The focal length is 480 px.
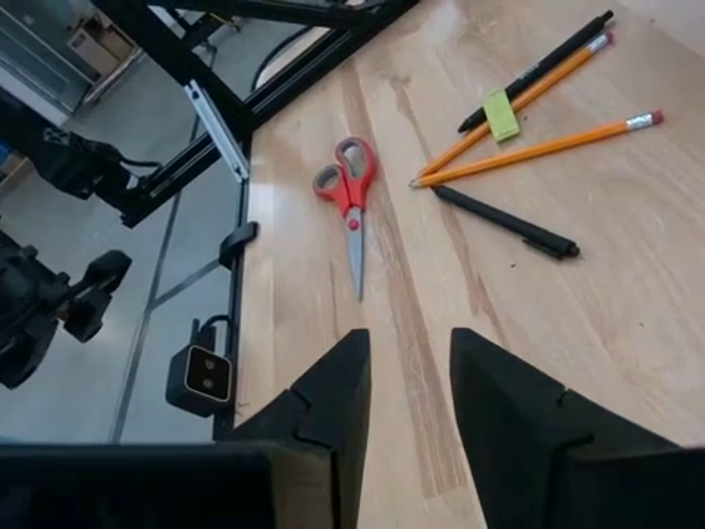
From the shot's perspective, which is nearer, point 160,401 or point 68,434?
point 160,401

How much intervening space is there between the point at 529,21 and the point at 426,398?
35.9cm

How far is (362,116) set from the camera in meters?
0.530

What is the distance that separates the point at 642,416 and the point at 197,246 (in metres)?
2.581

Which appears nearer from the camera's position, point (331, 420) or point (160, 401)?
point (331, 420)

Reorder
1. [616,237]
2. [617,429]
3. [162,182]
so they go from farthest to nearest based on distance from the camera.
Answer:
[162,182] > [616,237] > [617,429]

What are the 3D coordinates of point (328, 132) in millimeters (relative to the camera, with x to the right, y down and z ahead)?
(-28, -154, 557)

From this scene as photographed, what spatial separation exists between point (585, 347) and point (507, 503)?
204 millimetres

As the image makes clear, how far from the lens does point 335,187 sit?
0.468 metres

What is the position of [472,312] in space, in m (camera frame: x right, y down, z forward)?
(0.078, 0.031, 0.307)

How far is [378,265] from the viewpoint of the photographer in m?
0.386

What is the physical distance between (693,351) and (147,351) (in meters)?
2.421

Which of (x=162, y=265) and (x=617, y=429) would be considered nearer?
(x=617, y=429)

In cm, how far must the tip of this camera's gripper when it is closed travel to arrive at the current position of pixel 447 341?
20.6

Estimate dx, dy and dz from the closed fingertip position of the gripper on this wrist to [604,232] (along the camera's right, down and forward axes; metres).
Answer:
(0.137, -0.038, 0.170)

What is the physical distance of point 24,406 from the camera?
2887mm

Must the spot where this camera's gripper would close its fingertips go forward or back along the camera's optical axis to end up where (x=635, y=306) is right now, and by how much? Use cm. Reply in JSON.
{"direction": "forward", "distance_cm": 13.7}

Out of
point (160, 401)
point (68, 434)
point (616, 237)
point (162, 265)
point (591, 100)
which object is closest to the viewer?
point (616, 237)

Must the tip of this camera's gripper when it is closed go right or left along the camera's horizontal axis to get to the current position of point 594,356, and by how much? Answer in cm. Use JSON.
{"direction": "right", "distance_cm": 11.4}

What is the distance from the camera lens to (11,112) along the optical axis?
638mm

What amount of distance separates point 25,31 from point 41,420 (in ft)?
13.854

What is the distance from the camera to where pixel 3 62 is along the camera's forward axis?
481.8 centimetres

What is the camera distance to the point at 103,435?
215.2cm

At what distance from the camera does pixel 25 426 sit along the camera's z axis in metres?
2.719

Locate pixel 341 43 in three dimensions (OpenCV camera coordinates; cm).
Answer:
(-1.4, -29.3, 62.9)

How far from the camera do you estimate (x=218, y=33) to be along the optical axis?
15.471 feet

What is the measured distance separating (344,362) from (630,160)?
11.23 inches
